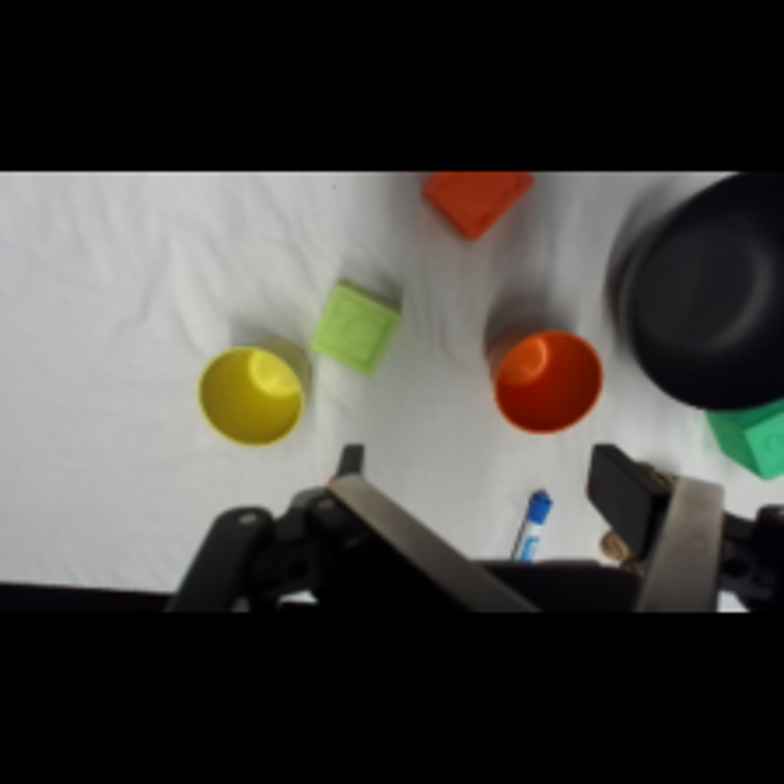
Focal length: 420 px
Suppose the frame gets spun around a half turn. Would the orange cup near x=547, y=383 then be to the left or right of the green block near x=355, y=330?
Left
Going left to right through the image, is the yellow cup near x=250, y=397 the first of the orange cup near x=547, y=383 and the yellow cup near x=250, y=397 you would count?
Yes
If a robot planned a grasp for the green block near x=355, y=330 assuming it was the size of the orange cup near x=547, y=383, would it underestimate or overestimate the object's width?
Overestimate
